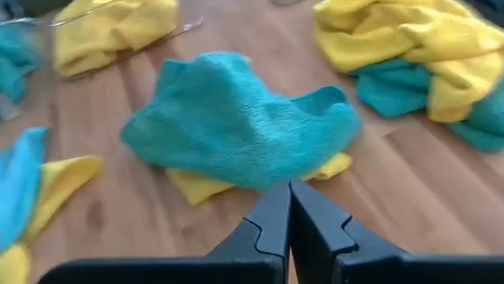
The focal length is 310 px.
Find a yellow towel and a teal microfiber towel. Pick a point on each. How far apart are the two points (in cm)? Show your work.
Yellow towel: at (385, 18), depth ≈ 35.0 cm
Teal microfiber towel: at (229, 131), depth ≈ 28.4 cm
Offset in the image plane ≈ 21.2 cm
Depth offset = 35.0 - 28.4 = 6.6 cm
Total distance = √(offset in the image plane² + depth offset²) = √(21.2² + 6.6²) = 22.2 cm
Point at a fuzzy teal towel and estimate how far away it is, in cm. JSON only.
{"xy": [394, 80], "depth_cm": 32.8}
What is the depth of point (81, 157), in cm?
32.8
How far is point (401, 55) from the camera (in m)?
0.33
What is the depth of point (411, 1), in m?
0.35
